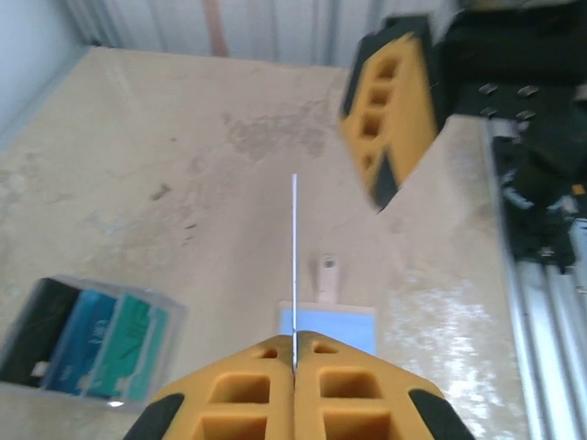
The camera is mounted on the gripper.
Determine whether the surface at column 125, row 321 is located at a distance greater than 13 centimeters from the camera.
yes
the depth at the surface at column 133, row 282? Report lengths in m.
0.408 meters
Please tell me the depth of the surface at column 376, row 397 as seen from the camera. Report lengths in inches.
2.5 inches
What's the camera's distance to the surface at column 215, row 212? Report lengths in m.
0.461 meters
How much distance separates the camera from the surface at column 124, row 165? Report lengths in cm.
50.9 centimeters
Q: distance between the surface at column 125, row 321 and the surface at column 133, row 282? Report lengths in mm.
79 millimeters
